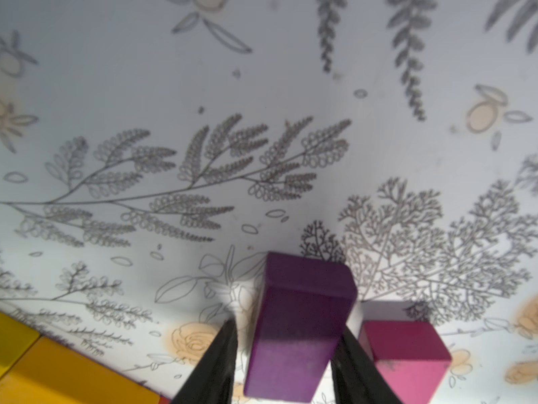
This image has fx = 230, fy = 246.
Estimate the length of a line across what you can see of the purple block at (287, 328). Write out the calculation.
True size ~ 2.9 cm
Opposite edges: (256, 323), (339, 338)
Size in the image = sqrt((339 - 256)**2 + (338 - 323)**2) = 84 px
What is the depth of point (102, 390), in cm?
10.1
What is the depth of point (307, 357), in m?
0.085
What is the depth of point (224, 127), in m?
0.061
